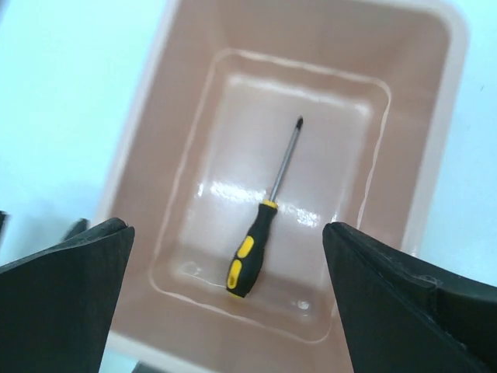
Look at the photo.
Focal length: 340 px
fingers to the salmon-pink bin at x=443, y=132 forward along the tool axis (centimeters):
8.7
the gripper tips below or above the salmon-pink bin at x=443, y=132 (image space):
below
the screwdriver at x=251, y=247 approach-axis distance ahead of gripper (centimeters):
8.6
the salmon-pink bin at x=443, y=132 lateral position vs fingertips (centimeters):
right: 14.3
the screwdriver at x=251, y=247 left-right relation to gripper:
right
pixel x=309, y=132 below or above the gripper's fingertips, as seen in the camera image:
above
